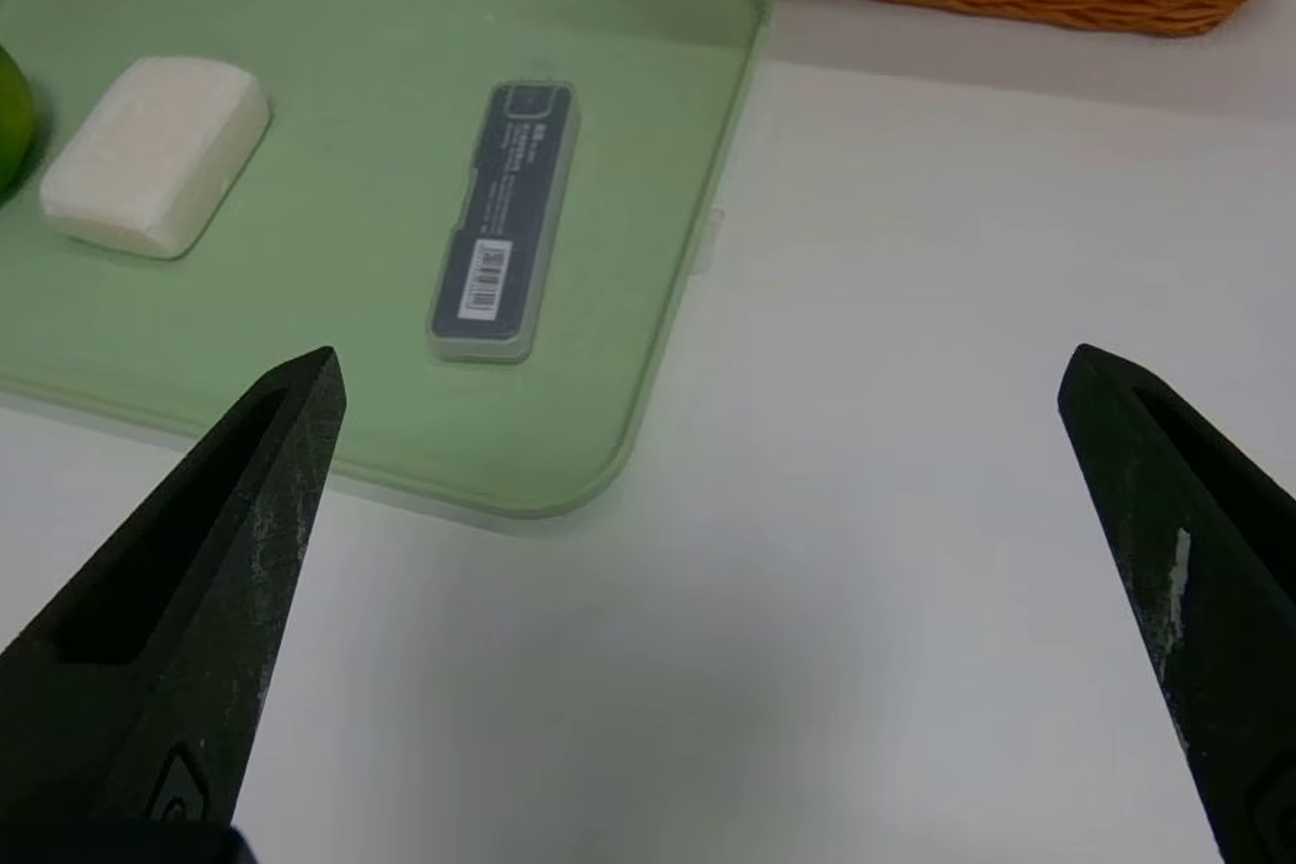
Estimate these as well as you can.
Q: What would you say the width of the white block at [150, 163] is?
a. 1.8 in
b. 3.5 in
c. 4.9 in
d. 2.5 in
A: d. 2.5 in
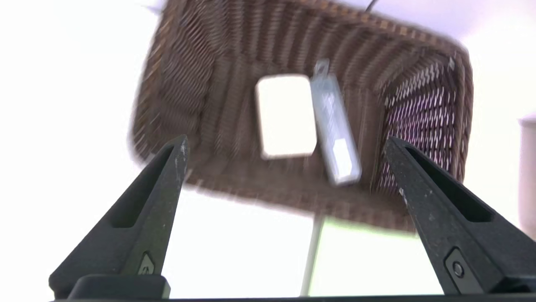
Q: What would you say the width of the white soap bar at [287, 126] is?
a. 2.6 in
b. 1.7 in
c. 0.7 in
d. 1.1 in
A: a. 2.6 in
